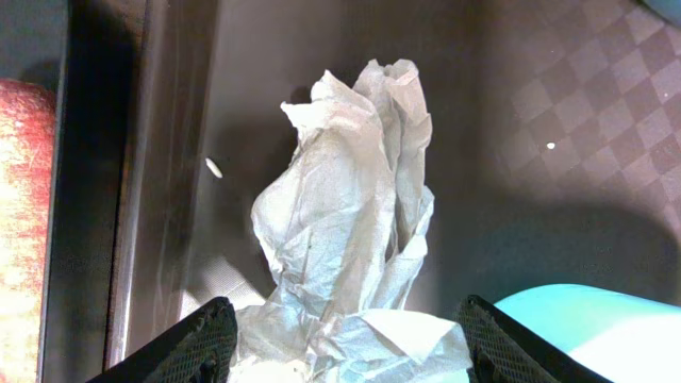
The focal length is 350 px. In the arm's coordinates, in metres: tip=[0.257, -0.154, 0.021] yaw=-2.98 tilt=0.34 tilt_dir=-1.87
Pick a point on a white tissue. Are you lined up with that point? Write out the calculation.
White tissue: pixel (344, 211)
Where the gripper would land: (339, 314)
Offset right in the picture ≈ 0.002 m
Offset up in the picture ≈ 0.028 m
Picture right, in the arm's axes = (cos(yaw), sin(yaw)) = (cos(-2.98), sin(-2.98)) = (-0.987, -0.161)
Picture up, in the arm's axes = (-sin(yaw), cos(yaw)) = (0.161, -0.987)
Move = offset right × picture right + offset up × picture up = 0.002 × (-0.987, -0.161) + 0.028 × (0.161, -0.987) = (0.003, -0.028) m
Target = tip + move = (0.257, -0.154) + (0.003, -0.028) = (0.260, -0.182) m
Length of the move = √(0.003² + (-0.028)²) = 0.028 m
Lined up (within 0.02 m)? 0.028 ≥ 0.02, so no
